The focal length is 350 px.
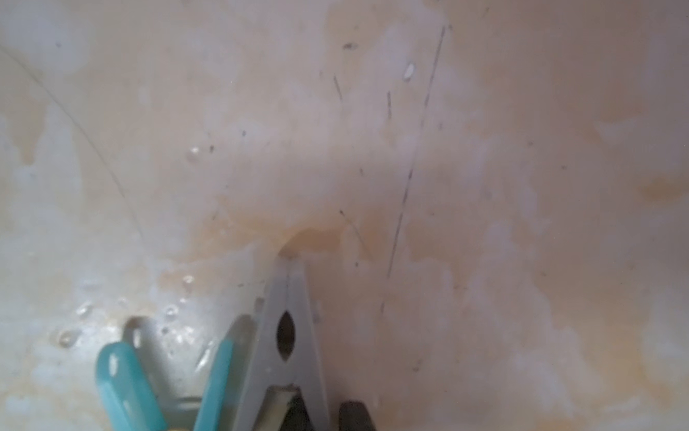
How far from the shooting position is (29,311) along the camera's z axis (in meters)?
0.081

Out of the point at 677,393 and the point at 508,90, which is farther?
the point at 677,393

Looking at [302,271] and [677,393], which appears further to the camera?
[677,393]

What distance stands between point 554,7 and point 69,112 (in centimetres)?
11.8

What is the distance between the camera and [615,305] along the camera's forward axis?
10.6 cm

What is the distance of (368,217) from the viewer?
91mm

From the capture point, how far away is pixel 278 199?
0.087m

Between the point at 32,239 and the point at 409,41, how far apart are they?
10.2 cm

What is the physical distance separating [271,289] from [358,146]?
0.041m

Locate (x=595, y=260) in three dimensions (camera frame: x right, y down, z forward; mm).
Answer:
(70, 12, 103)

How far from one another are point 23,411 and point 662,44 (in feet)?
0.620

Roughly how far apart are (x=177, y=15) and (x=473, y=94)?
72 millimetres

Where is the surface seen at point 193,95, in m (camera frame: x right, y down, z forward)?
(-0.036, -0.026, 0.081)

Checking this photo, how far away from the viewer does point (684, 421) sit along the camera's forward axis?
0.378 feet

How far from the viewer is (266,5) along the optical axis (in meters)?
0.081

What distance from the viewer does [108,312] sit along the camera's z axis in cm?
8.4

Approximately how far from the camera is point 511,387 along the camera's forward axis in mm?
105

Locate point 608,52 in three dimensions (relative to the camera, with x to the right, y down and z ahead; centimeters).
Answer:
(6.6, -3.8, 9.5)

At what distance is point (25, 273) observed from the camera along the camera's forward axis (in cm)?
8.0

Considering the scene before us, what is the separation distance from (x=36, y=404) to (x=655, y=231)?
0.577ft

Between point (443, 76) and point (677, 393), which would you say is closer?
point (443, 76)
